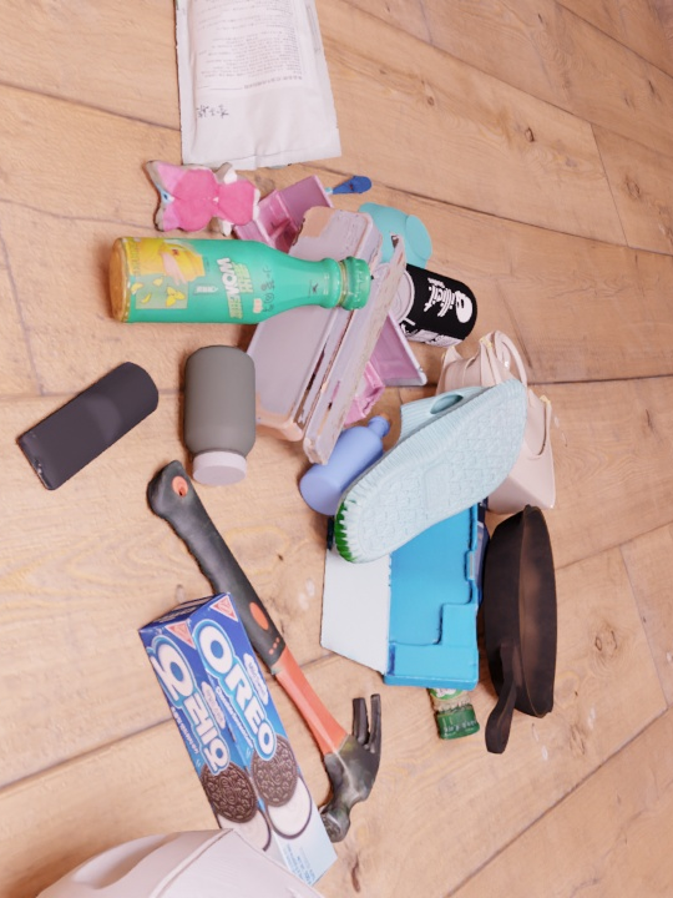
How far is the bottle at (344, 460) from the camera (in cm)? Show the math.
Endpoints: (382, 416), (310, 507)
Physical size ≈ 11.1 cm
Apparent size = √((382 - 310)² + (507 - 416)²) = 116 px
Focal length ≈ 1140 px
Distance from the camera = focal length × physical size / apparent size = 1140 × 11.1 / 116 = 109.1 cm
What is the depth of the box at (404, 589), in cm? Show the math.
Endpoints: (471, 506), (471, 691)
Physical size ≈ 18.1 cm
Apparent size = 691 - 506 = 185 px
Distance from the camera = focal length × physical size / apparent size = 1140 × 18.1 / 185 = 111.5 cm
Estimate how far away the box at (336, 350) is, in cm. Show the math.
Endpoints: (367, 215), (273, 430)
Physical size ≈ 21.1 cm
Apparent size = √((367 - 273)² + (430 - 215)²) = 235 px
Distance from the camera = focal length × physical size / apparent size = 1140 × 21.1 / 235 = 102.4 cm
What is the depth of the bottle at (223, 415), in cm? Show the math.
Endpoints: (219, 345), (219, 485)
Physical size ≈ 11.6 cm
Apparent size = 485 - 345 = 140 px
Distance from the camera = focal length × physical size / apparent size = 1140 × 11.6 / 140 = 94.5 cm
